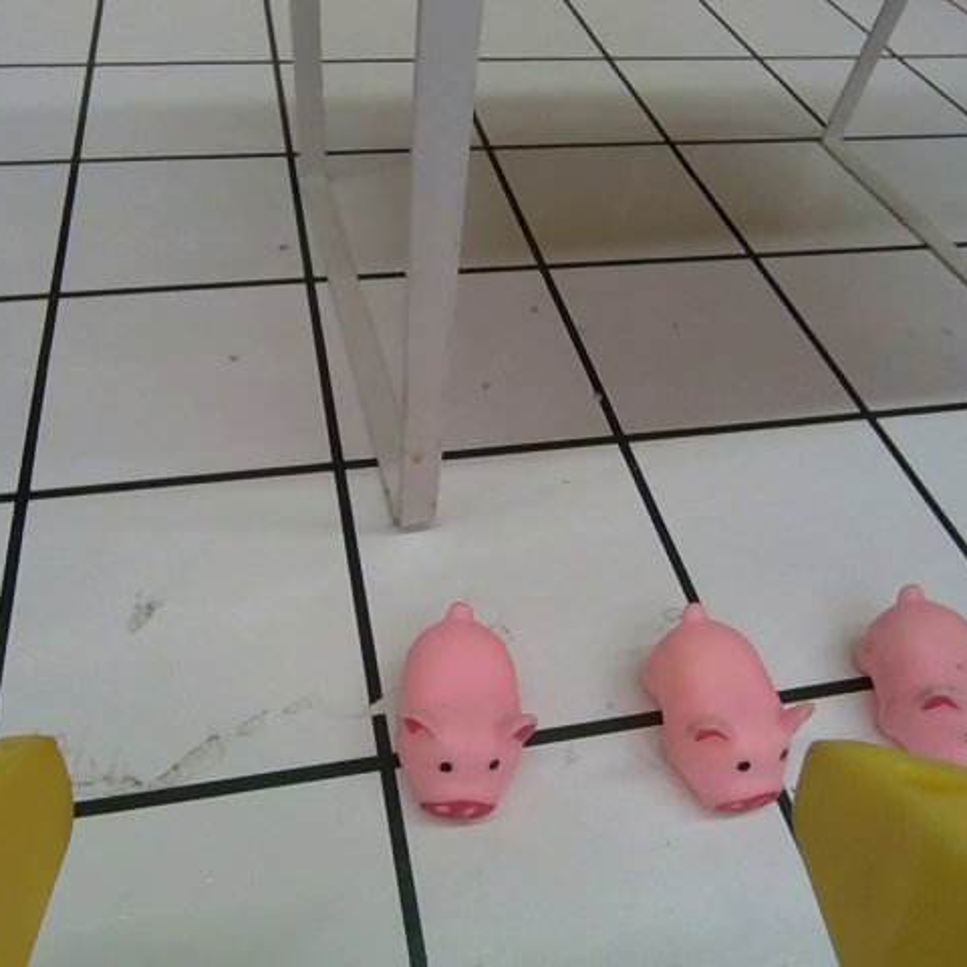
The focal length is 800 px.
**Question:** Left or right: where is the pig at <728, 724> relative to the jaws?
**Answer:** Right.

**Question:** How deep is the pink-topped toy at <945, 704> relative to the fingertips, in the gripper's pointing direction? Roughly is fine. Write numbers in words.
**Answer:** Eighty-six millimetres.

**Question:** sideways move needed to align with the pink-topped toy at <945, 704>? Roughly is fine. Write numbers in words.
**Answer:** Right one hundred thirty millimetres.

